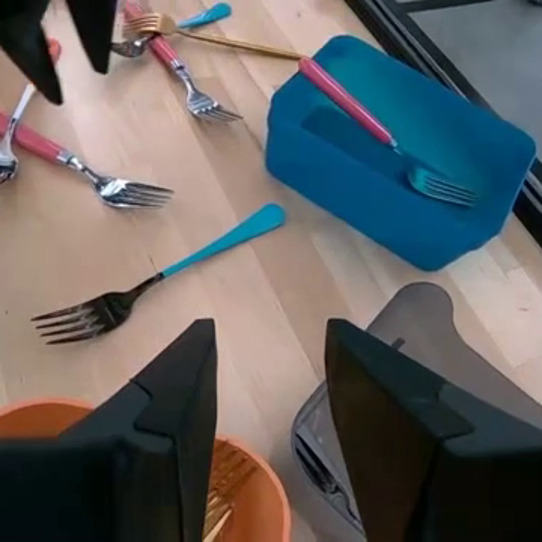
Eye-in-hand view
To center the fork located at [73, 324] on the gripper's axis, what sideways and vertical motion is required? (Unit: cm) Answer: Left 10.9 cm, down 9.0 cm
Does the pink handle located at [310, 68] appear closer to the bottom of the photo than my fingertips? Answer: No
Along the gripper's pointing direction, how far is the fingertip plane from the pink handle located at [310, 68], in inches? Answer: 12.1 in
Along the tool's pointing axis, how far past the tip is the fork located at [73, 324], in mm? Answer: 189 mm
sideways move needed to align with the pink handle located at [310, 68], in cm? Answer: Right 5.5 cm
